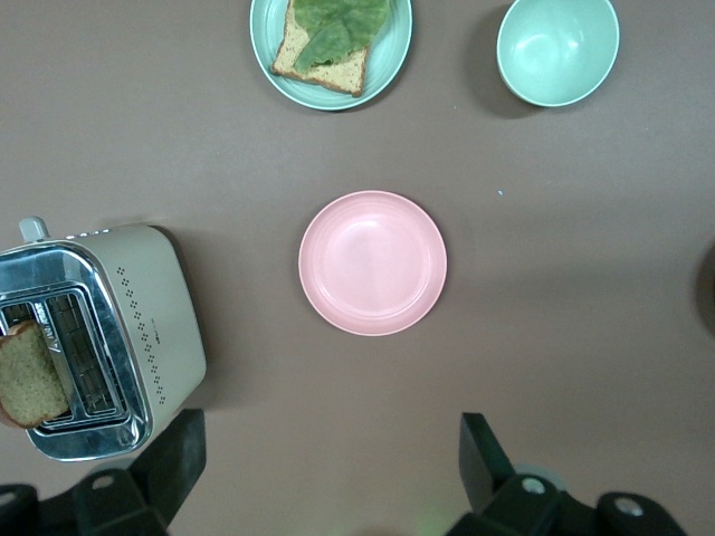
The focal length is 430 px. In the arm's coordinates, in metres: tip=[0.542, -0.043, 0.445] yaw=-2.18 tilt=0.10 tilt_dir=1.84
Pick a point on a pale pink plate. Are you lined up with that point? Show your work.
Pale pink plate: at (372, 261)
Spot straight below the gripper: (374, 264)
Gap right in the image ≈ -0.002 m
Gap up in the image ≈ 0.005 m
Image right, in the arm's axes = (cos(yaw), sin(yaw)) = (cos(-2.18), sin(-2.18)) = (-0.572, -0.820)
Image up, in the arm's axes = (-sin(yaw), cos(yaw)) = (0.820, -0.572)
Move = gap right · image right + gap up · image up = -0.002 · (-0.572, -0.820) + 0.005 · (0.820, -0.572) = (0.005, -0.001) m
Target = tip + move = (0.542, -0.043) + (0.005, -0.001) = (0.547, -0.044) m
Distance to move = √(0.005² + (-0.001)²) = 0.005 m
Lined up (within 0.02 m)? 0.005 < 0.02, so yes
